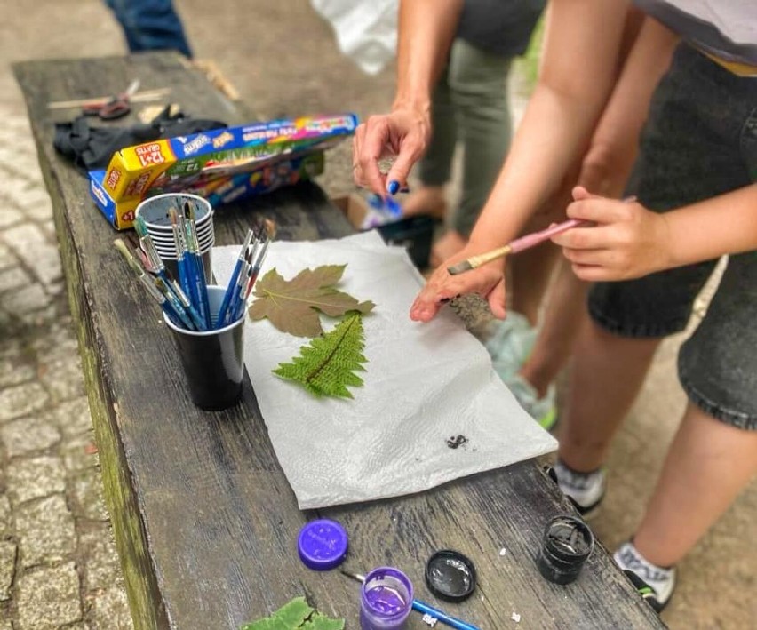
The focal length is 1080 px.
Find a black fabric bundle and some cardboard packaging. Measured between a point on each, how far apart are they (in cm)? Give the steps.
Black fabric bundle: at (118, 138), depth ~ 121.1 cm
Cardboard packaging: at (218, 155), depth ~ 111.0 cm
Gap across the image ~ 13.1 cm
Depth gap = 121.1 - 111.0 = 10.1 cm
Total distance = sqrt(gap across the image**2 + depth gap**2) = sqrt(13.1**2 + 10.1**2) = 16.5 cm
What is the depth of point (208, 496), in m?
0.853
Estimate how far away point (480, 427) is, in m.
0.921
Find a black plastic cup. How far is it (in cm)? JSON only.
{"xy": [212, 358], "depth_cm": 87.7}
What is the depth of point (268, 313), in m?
1.009
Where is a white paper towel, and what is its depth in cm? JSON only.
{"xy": [394, 387], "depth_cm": 94.4}
